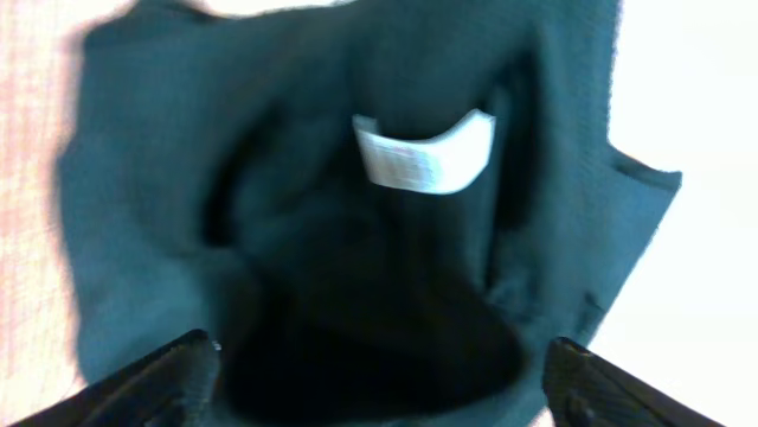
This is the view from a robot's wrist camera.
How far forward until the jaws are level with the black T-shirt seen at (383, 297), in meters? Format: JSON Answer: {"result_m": 0.077}
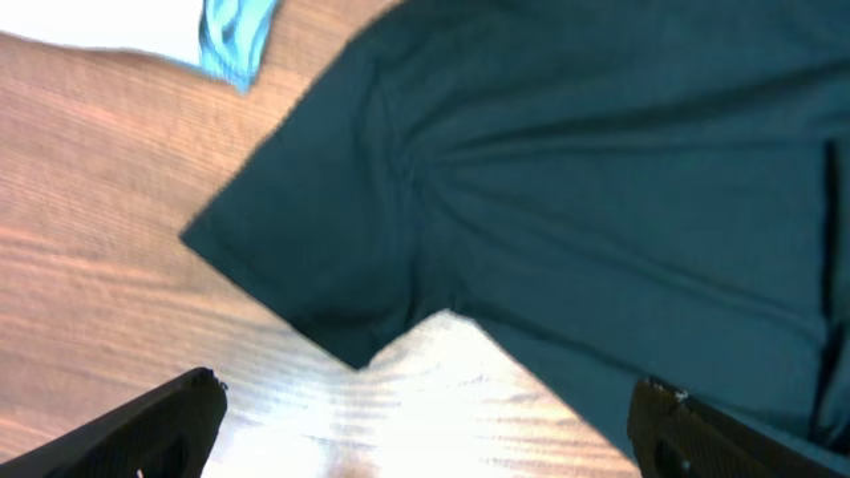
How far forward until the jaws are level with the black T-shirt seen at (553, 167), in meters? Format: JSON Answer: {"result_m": 0.239}
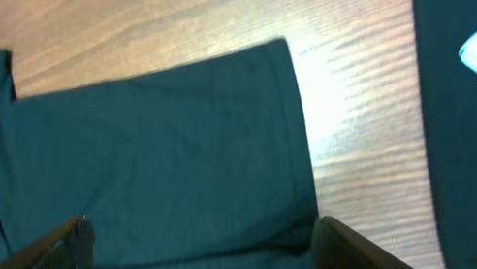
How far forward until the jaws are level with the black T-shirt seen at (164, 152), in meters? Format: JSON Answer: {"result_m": 0.247}
